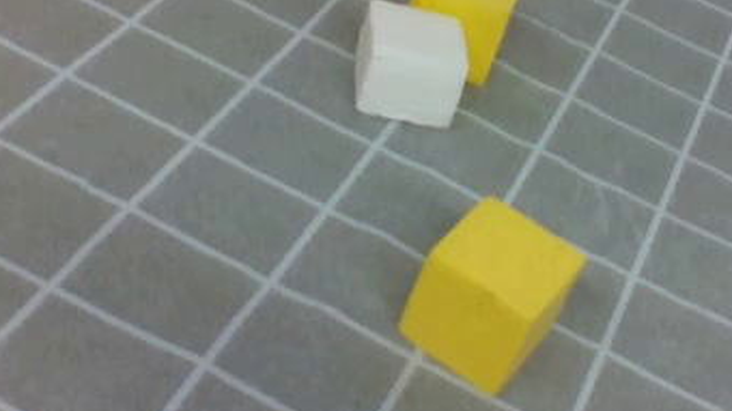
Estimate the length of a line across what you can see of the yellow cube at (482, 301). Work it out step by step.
Physical size ~ 4.8 cm
Endpoints: (444, 363), (532, 222)
Size in the image = sqrt((532 - 444)**2 + (363 - 222)**2) = 166 px
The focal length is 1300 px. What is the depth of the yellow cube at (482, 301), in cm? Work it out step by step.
Depth = focal length * physical size / size in the image = 1300 * 4.8 / 166 = 37.6 cm
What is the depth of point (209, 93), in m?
0.438
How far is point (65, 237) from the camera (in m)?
0.373
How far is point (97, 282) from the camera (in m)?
0.364
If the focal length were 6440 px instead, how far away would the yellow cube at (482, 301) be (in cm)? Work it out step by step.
Depth = focal length * physical size / size in the image = 6440 * 4.8 / 166 = 186.2 cm
